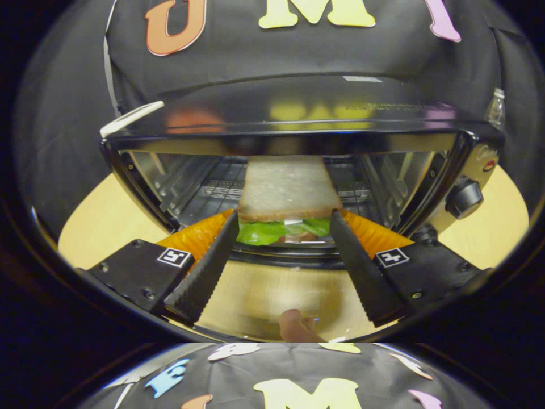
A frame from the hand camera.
Give the 3D distance separating the spot at (384, 269) and the spot at (233, 212). (in inches) 4.6 in.
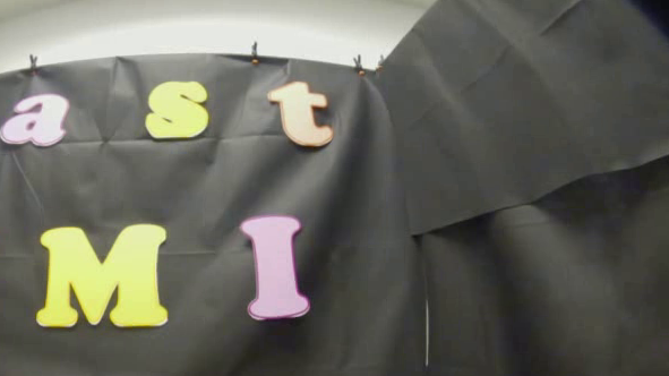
Give the 3D distance separating the spot at (286, 114) and the spot at (302, 164). (in inches) 7.4 in.
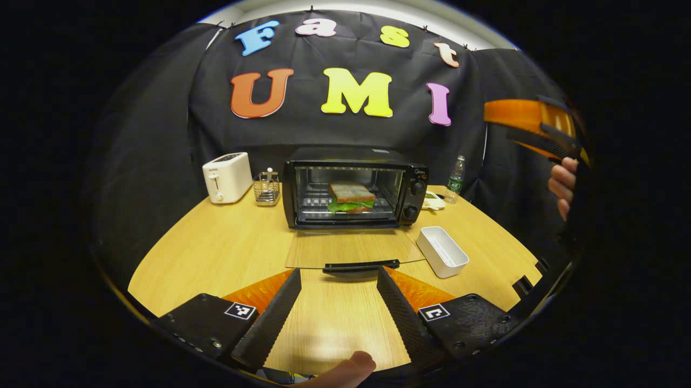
Give the 3D distance separating the spot at (474, 137) and the spot at (376, 324). (in inches) 42.7 in.
